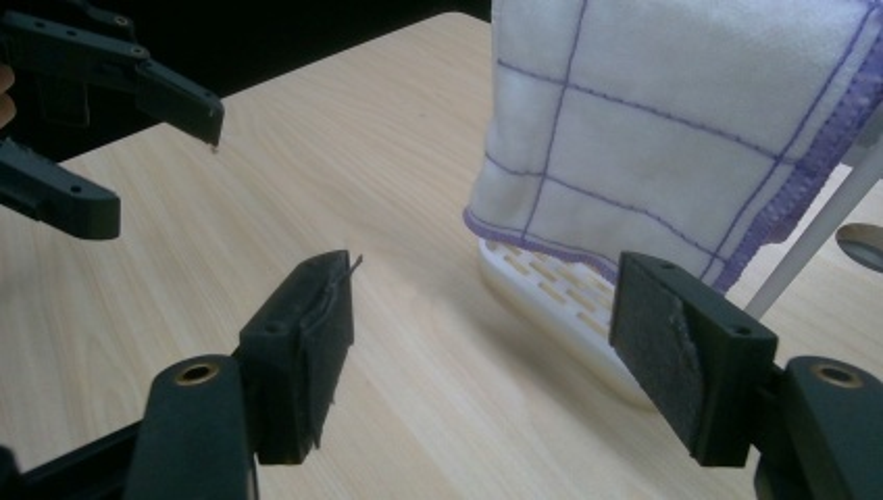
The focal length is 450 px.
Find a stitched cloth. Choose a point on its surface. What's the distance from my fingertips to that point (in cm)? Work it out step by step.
Where the fingertips would meet: pixel (476, 276), depth ≈ 11.2 cm
Stitched cloth: pixel (686, 107), depth ≈ 15.7 cm
Ahead = object depth − fingertip depth = 15.7 − 11.2 = 4.5 cm
Right of the fingertips ≈ 7.7 cm
Down from the fingertips ≈ -5.6 cm
Distance = √(ahead² + right² + down²) = √(4.5² + 7.7² + (-5.6)²) = 10.5 cm
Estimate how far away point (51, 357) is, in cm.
29.1
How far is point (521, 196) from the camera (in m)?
0.22
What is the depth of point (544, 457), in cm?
23.4
